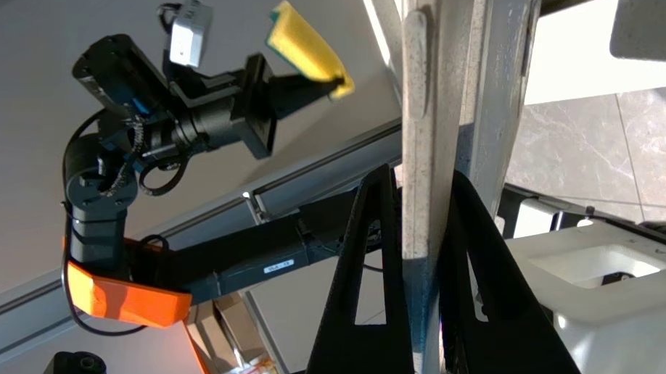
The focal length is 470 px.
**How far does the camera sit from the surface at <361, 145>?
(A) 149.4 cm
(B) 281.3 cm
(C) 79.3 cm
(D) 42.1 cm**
C

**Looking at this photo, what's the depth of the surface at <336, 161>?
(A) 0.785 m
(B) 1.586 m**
A

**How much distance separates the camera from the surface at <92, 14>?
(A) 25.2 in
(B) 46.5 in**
A

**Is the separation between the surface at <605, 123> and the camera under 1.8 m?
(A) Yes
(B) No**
A

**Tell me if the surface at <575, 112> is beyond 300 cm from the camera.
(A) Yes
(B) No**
B

